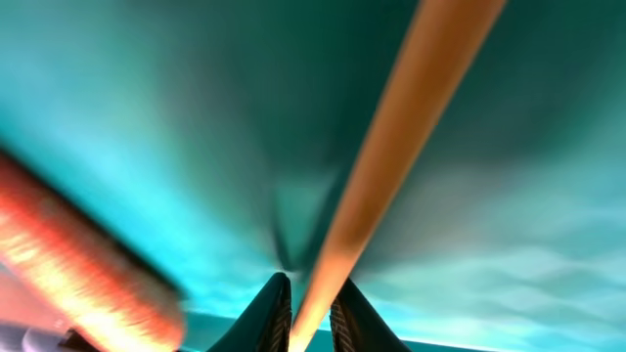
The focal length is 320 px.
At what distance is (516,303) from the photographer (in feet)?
0.31

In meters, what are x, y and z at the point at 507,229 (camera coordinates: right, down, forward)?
(0.046, 0.013, 0.073)

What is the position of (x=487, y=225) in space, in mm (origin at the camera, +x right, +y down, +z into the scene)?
(41, 12, 73)

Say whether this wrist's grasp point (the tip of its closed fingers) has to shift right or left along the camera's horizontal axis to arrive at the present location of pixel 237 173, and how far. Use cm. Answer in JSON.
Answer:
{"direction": "left", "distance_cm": 1.8}

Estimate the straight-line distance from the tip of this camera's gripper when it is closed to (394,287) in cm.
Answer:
2.8

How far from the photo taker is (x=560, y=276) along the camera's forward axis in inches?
3.17

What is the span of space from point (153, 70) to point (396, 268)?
81mm

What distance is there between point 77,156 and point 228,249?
0.170 ft

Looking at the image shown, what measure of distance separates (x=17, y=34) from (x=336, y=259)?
0.09 m

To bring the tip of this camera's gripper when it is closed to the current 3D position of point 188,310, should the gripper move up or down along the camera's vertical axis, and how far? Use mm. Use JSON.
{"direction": "down", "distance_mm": 35}

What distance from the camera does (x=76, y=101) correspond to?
0.238 feet

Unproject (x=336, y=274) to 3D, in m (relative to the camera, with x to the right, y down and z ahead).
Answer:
(0.008, 0.029, 0.091)

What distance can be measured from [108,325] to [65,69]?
0.10 m

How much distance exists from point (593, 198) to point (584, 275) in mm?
29

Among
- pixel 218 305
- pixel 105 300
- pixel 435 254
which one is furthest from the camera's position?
pixel 218 305

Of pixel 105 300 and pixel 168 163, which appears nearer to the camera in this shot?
pixel 168 163

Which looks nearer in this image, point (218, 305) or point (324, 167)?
point (324, 167)

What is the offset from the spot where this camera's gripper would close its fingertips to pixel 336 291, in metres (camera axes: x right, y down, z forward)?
(0.008, 0.001, 0.001)

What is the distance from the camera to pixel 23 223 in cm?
9.4

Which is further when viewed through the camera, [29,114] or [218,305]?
[218,305]

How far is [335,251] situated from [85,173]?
0.08 metres

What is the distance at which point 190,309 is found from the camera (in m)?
0.16

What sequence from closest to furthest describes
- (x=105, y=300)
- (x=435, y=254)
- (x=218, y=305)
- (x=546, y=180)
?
(x=546, y=180) → (x=435, y=254) → (x=105, y=300) → (x=218, y=305)

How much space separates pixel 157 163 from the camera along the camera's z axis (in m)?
0.08

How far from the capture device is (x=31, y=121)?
81mm

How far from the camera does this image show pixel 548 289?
0.09 meters

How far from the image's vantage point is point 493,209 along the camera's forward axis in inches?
2.74
